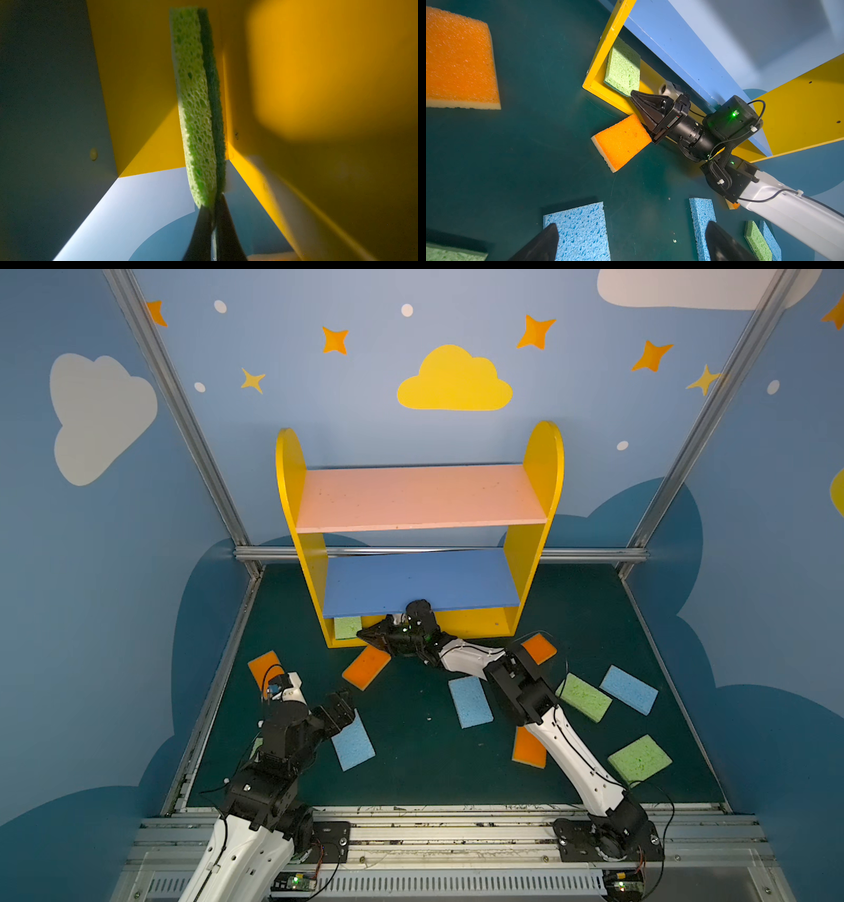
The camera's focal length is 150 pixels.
How big is the sideways gap from the hand to the blue sponge at (577, 230), and which way? Reply in plain English.
From here, 6.7 cm left.

Robot self-check: advance 2.6 cm in gripper direction; still short of the blue sponge at (577, 230)? Answer yes or no.
yes

